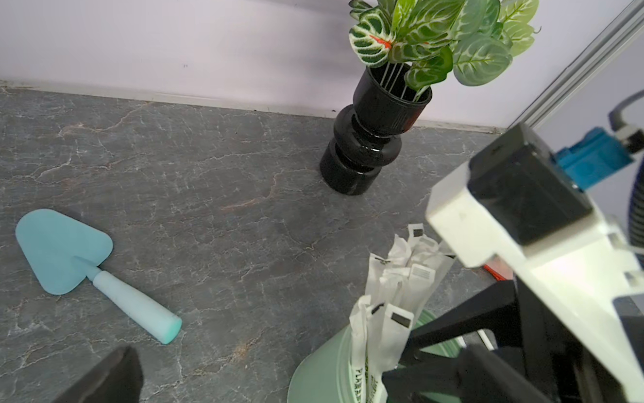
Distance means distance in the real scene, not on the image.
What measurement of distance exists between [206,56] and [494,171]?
489mm

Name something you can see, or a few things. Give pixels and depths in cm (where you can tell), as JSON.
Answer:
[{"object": "mint-green cup", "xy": [325, 400]}, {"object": "pale blue trowel", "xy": [83, 265], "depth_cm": 33.1}]

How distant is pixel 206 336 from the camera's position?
349 millimetres

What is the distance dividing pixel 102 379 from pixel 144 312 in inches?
10.80

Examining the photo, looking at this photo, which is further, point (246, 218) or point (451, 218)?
point (246, 218)

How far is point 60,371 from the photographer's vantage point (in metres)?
0.288

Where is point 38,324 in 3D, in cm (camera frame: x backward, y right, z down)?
(-29.9, -27.5, 11.1)

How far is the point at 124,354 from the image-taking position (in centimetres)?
8.6

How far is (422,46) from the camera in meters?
0.302

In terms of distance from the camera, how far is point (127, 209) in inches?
15.27

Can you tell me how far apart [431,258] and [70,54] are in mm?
542

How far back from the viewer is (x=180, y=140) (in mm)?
471

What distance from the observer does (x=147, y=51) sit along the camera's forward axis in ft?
1.519

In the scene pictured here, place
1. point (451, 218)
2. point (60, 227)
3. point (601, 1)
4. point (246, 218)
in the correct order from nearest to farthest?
1. point (451, 218)
2. point (60, 227)
3. point (246, 218)
4. point (601, 1)

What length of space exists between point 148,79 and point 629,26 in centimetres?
88.2

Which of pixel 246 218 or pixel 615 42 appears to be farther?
pixel 615 42

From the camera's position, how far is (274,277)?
41.1cm

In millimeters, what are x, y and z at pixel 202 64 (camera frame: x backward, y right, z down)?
(-504, -196, -209)
